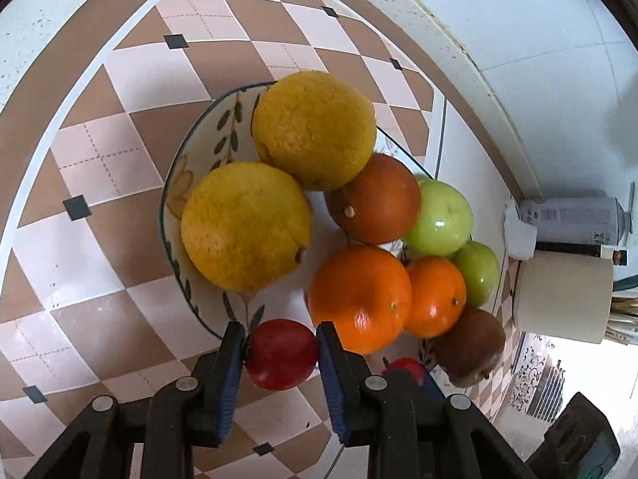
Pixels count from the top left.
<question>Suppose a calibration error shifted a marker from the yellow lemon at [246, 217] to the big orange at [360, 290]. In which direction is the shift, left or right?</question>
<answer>right</answer>
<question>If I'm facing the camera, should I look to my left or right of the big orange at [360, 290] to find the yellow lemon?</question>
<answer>right</answer>
